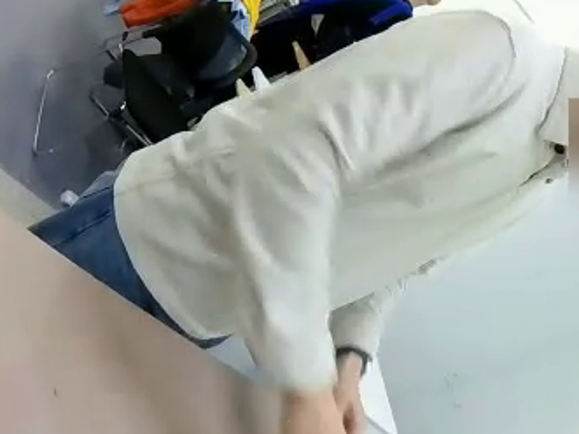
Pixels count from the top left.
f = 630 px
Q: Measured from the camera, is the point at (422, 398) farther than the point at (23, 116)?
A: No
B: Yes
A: B
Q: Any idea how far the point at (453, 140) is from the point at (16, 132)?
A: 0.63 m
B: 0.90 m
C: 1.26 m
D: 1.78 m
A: D
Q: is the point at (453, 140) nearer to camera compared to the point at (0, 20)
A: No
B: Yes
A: B
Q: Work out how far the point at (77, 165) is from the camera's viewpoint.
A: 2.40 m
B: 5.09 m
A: A
